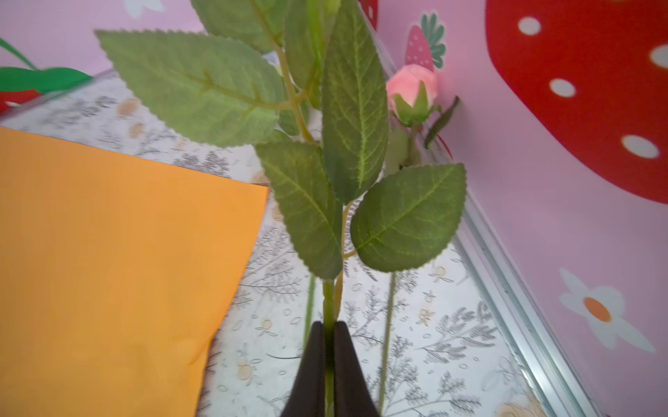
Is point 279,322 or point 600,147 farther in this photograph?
point 279,322

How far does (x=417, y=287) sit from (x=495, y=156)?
0.142 metres

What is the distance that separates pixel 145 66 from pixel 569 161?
0.242 metres

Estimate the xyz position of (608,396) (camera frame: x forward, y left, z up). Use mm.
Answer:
(204, -243, -158)

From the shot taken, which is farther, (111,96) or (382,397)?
(111,96)

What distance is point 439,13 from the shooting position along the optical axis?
0.228 metres

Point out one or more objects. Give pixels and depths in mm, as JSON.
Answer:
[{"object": "leafy stem", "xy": [329, 307], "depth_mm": 95}]

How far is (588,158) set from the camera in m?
0.153

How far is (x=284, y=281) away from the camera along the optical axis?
23.9 centimetres

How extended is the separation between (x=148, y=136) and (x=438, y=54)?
0.359 m

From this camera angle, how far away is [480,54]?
20.1 cm

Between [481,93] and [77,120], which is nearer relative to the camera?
[481,93]

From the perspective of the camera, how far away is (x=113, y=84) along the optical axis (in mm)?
325

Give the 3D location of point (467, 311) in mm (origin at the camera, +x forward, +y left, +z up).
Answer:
(220, -129, -96)

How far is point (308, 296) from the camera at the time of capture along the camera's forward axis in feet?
0.767

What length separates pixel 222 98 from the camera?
0.252ft

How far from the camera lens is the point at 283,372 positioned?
0.716 ft

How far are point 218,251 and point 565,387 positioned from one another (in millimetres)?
349
